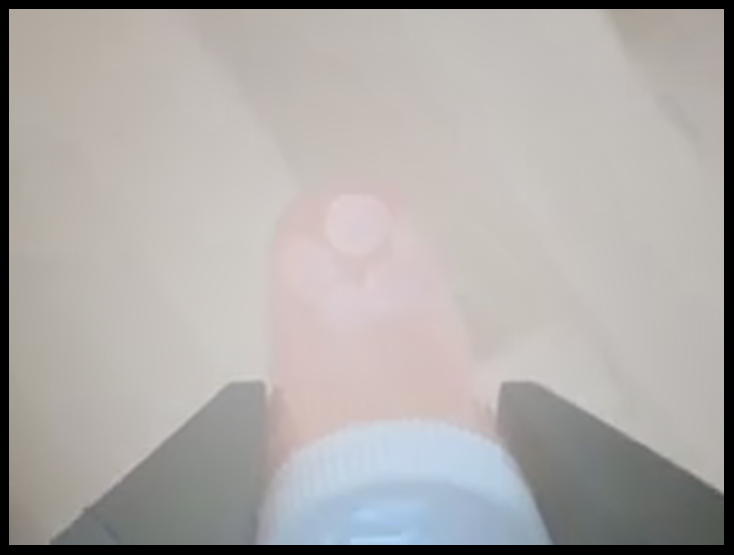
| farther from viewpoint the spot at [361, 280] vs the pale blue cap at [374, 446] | spot at [361, 280] |
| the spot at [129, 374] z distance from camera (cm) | 28.3 |
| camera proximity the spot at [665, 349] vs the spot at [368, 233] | spot at [368, 233] |
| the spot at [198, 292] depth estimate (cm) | 27.9 |
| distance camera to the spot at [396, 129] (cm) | 27.3 |
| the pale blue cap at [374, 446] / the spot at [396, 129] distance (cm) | 19.8 |
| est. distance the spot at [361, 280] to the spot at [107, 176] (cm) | 16.9 |
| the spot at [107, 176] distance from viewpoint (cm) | 27.6 |
